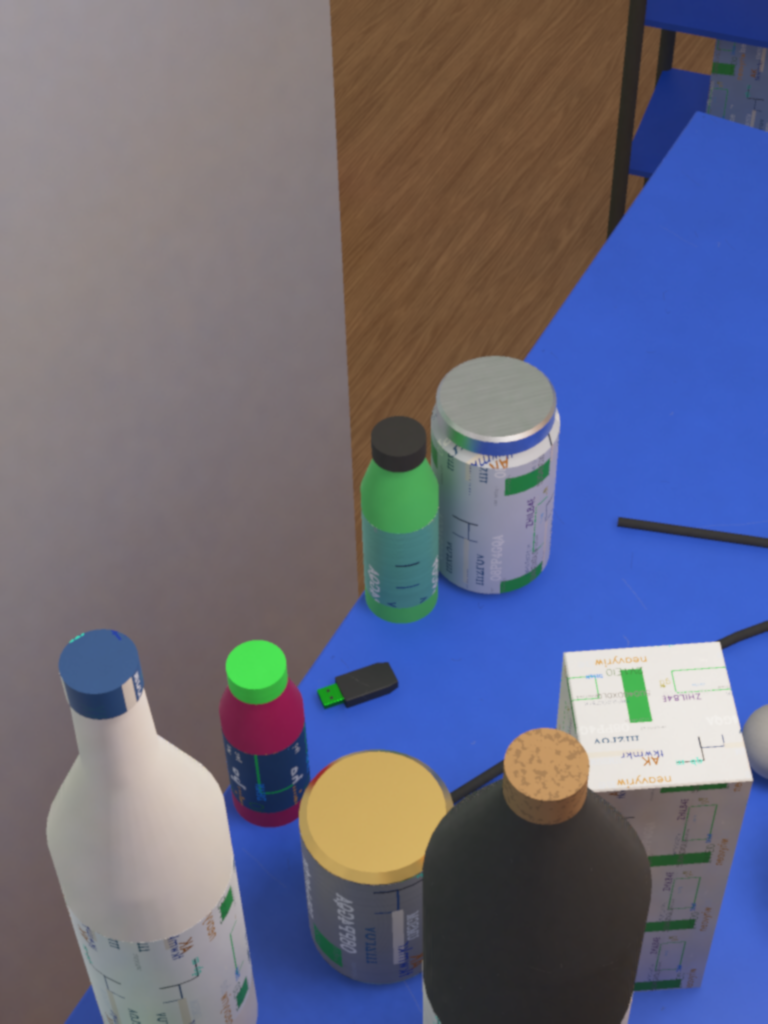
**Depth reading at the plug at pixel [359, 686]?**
Close to 1.02 meters.

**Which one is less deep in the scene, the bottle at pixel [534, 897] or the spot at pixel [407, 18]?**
Looks like the bottle at pixel [534, 897].

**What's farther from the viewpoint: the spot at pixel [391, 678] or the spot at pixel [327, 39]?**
It would be the spot at pixel [327, 39].

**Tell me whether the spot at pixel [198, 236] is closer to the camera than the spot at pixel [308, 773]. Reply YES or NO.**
NO

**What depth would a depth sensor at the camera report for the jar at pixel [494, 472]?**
0.98 meters from the camera.

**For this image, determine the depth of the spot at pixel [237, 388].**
1.60 meters, roughly.

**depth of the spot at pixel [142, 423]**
1.47 meters or so.

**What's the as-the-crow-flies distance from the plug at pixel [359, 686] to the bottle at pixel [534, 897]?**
Roughly 0.38 meters.

